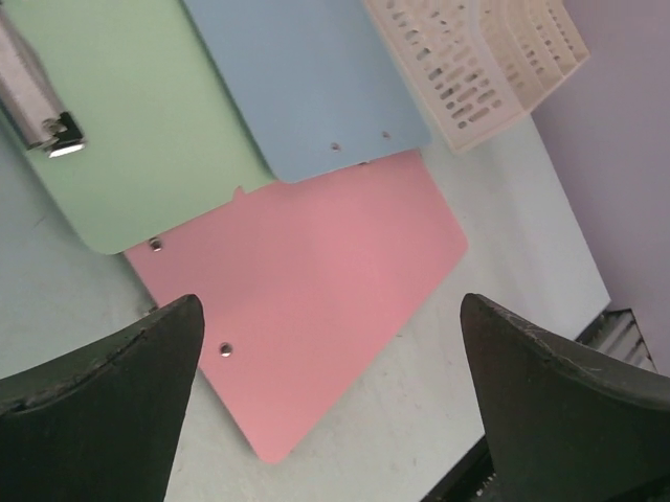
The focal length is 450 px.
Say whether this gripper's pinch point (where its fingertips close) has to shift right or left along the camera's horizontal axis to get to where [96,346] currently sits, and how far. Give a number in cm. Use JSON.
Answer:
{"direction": "left", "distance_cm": 5.1}

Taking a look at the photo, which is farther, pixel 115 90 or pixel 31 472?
pixel 115 90

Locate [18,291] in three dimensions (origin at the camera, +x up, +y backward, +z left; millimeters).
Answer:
(-19, -215, 153)

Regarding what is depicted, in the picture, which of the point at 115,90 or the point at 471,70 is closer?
the point at 115,90

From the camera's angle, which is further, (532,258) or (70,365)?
(532,258)

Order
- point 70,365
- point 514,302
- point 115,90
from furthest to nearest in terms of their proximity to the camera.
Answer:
1. point 514,302
2. point 115,90
3. point 70,365

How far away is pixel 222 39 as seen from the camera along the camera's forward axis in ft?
1.10

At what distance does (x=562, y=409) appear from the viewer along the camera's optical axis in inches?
3.27

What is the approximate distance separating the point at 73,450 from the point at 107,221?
0.20m

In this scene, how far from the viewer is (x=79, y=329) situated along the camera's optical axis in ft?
0.74

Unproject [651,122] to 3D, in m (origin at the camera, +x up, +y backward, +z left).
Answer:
(0.179, -0.624, -0.442)

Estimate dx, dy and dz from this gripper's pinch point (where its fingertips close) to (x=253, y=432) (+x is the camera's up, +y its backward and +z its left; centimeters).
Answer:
(-8.7, -11.0, 4.5)

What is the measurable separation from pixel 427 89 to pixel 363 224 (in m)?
0.20

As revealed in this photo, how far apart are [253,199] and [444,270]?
204mm

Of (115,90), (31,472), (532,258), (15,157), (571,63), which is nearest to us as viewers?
(31,472)

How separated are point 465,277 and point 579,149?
0.40 metres

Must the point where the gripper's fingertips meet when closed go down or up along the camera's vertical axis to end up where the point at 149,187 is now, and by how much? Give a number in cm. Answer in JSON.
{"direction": "up", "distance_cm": 5.6}

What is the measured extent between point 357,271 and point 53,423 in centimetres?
28.9

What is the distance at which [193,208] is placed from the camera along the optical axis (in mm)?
283

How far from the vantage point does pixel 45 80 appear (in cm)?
24.5

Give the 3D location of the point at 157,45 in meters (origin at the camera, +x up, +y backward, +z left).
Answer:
(0.140, -0.306, 0.121)

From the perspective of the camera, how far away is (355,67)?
42.6cm

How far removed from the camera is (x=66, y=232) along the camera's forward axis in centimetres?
23.6

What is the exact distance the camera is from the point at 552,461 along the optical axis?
0.09 metres

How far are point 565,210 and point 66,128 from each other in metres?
0.64

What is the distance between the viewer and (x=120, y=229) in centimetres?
25.0

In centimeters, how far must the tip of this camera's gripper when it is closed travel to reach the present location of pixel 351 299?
19.2
